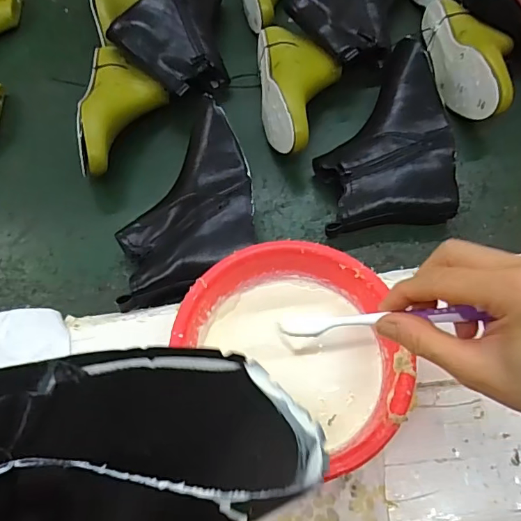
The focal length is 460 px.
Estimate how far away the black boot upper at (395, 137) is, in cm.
57.3
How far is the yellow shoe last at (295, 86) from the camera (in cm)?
61.3
